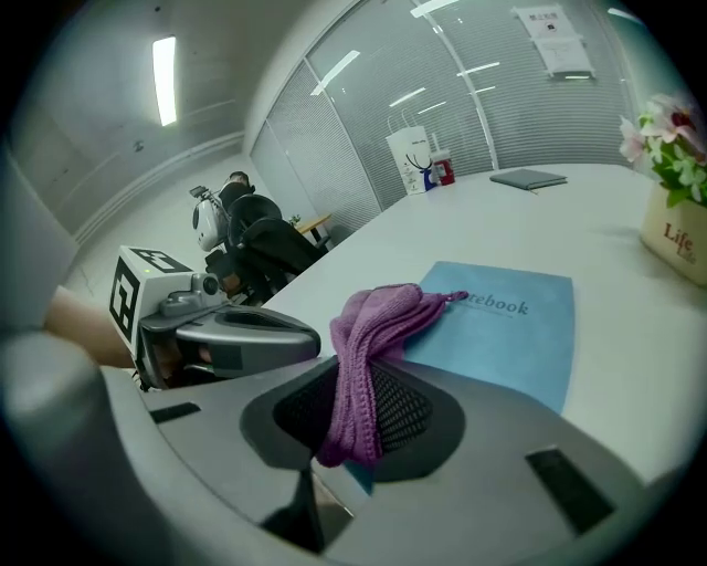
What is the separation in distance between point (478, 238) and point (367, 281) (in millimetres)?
184

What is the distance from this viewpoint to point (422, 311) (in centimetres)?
12.3

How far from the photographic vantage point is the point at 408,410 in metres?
0.063

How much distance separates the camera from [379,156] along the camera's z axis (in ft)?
4.301

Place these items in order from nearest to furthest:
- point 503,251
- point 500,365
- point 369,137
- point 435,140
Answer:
1. point 500,365
2. point 503,251
3. point 435,140
4. point 369,137

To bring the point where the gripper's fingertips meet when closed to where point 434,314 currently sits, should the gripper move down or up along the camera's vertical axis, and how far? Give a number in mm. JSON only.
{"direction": "up", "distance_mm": 24}

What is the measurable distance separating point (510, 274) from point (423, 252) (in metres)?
0.135

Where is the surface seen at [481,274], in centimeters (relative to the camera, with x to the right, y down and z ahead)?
(12.9, -0.4, 15.0)

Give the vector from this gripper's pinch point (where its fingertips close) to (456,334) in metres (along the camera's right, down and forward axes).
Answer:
(0.086, -0.009, 0.011)

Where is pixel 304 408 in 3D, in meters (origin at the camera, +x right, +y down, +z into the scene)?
(-0.024, 0.060, 0.064)

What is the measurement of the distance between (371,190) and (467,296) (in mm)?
1724

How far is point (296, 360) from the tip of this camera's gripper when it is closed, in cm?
3.6

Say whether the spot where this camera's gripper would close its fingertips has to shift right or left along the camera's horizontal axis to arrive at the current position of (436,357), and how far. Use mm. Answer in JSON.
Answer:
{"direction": "right", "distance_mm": 67}

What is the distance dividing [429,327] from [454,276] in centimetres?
7.1

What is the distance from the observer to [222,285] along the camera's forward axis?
2.429 m

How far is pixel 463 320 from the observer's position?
0.405 feet

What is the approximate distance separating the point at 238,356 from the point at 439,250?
0.269 meters

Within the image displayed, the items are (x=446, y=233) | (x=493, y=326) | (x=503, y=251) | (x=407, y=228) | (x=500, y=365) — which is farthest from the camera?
(x=407, y=228)

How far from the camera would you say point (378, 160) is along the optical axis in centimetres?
134.8

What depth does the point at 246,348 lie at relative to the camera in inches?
3.76

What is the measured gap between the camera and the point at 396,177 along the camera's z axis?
1.356 metres

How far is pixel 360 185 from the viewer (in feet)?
5.345

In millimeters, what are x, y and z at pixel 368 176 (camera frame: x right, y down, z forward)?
(121, -1023, 1511)

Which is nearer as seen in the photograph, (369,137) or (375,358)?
(375,358)

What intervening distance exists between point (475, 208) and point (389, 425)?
0.409 m

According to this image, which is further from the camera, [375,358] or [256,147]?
[256,147]

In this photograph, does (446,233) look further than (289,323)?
Yes
